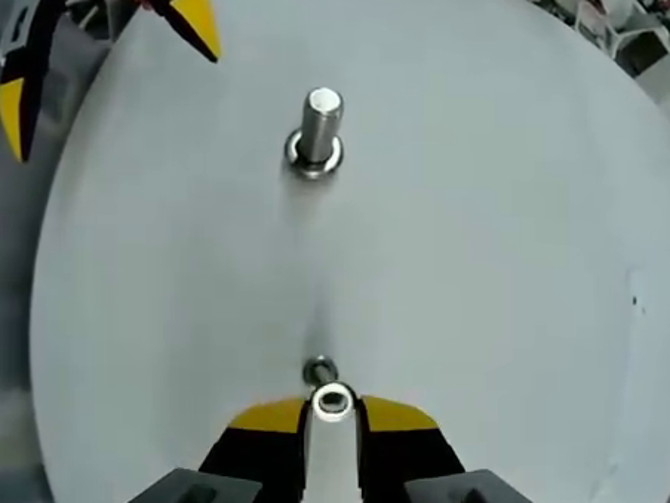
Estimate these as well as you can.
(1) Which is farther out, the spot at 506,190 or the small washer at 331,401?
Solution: The spot at 506,190 is further away.
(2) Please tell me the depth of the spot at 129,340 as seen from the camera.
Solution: Somewhere near 162 millimeters.
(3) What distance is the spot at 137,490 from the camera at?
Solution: I'd say 140 millimeters.
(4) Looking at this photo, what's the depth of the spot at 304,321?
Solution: About 183 millimeters.
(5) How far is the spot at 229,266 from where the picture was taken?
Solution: 181 millimeters from the camera.
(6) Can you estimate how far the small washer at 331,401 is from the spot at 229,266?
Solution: 101 millimeters
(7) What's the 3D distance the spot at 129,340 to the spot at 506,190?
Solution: About 294 millimeters.
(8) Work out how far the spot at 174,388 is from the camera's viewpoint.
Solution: Roughly 162 millimeters.
